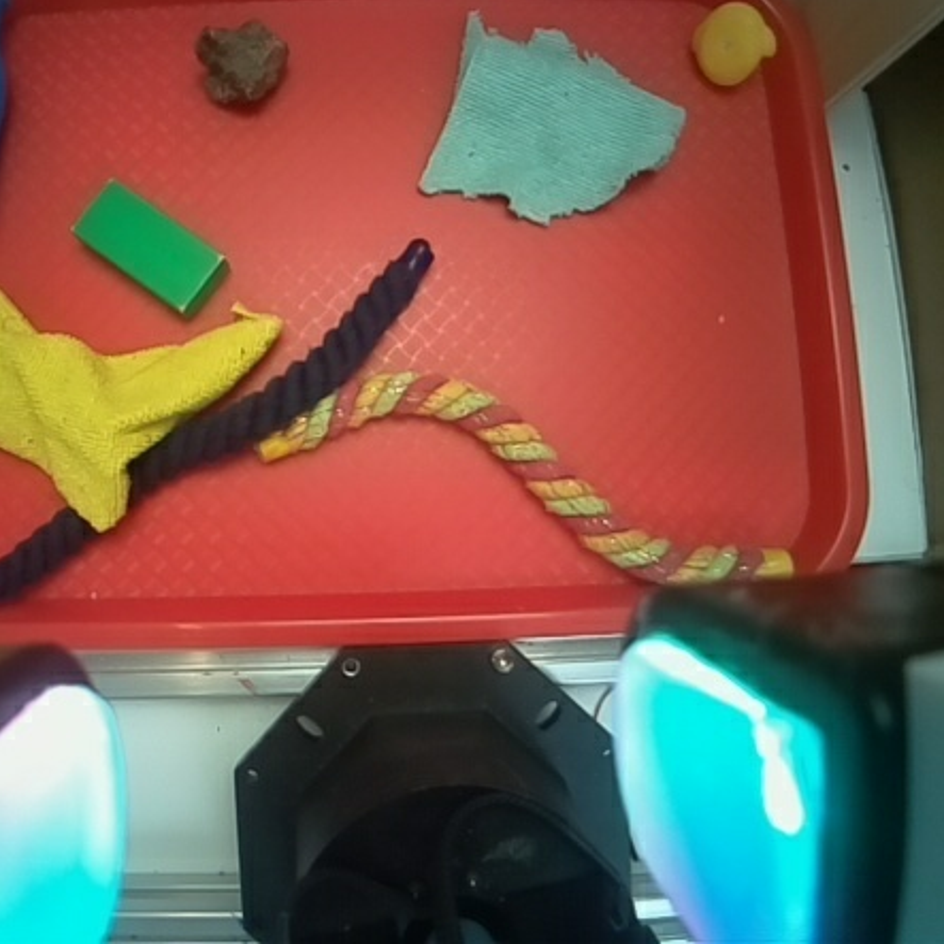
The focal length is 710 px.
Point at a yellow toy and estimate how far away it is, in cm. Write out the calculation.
Position in the image: (736, 43)
Endpoints: (700, 72), (761, 15)
Size in pixels = √((761 - 700)² + (72 - 15)²) = 83 px
Real size ≈ 3.7 cm
Distance from the camera = focal length × real size / size in pixels = 710 × 3.7 / 83 = 31.7 cm
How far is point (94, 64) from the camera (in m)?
0.315
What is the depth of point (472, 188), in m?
0.311
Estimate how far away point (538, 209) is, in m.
0.311
